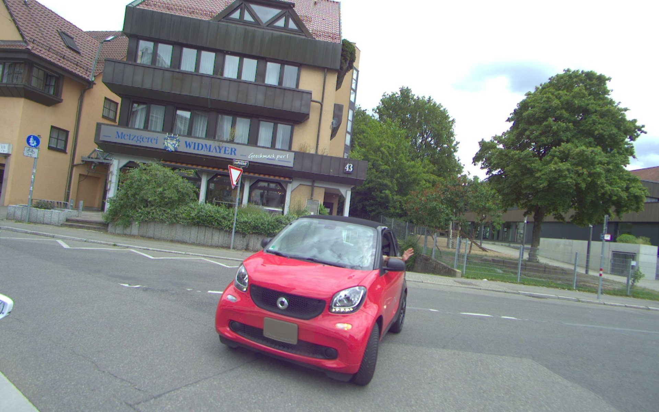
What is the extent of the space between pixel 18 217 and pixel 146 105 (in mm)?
7089

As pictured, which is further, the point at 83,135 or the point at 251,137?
the point at 83,135

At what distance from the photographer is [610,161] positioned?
15.3 metres

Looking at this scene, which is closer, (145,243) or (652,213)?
(145,243)

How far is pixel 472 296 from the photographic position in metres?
9.38

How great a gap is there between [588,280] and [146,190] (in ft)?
67.6

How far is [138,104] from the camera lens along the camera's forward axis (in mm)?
16274

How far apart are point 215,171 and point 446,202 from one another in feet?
36.3

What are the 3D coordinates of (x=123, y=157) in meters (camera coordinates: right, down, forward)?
(-9.66, -2.60, 15.74)

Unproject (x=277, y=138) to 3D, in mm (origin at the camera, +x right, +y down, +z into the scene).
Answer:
(-2651, -3699, 16926)

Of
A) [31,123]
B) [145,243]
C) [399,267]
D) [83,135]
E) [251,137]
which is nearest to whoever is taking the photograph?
[399,267]

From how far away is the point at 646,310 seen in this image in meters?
11.4

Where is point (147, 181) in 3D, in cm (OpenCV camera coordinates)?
(-671, -117, 1241)

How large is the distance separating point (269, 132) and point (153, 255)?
30.6 ft

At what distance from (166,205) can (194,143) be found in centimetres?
399

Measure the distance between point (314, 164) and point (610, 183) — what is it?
13433 mm

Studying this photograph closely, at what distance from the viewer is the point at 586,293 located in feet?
45.0

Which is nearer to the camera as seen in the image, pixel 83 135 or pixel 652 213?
pixel 83 135

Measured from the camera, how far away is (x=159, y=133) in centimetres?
1539

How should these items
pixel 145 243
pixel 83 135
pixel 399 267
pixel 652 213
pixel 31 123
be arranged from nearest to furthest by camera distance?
pixel 399 267, pixel 145 243, pixel 31 123, pixel 83 135, pixel 652 213

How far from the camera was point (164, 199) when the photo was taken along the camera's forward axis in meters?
11.8

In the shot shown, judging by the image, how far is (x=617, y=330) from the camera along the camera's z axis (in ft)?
23.2

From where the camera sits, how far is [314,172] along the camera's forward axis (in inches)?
632
